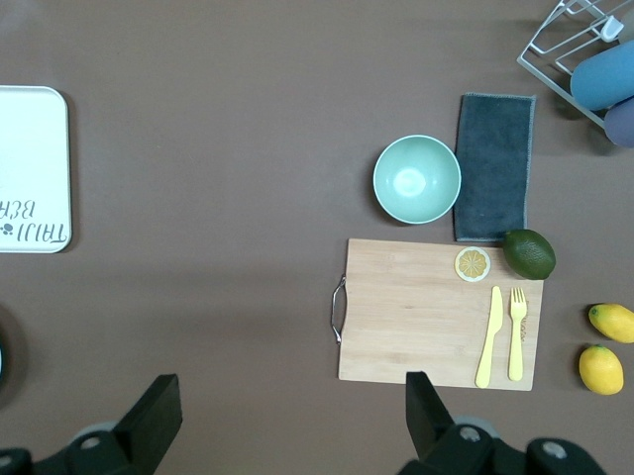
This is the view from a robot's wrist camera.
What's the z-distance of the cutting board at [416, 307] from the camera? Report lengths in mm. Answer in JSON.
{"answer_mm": 624}

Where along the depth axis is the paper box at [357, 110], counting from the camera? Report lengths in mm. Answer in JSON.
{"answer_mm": null}

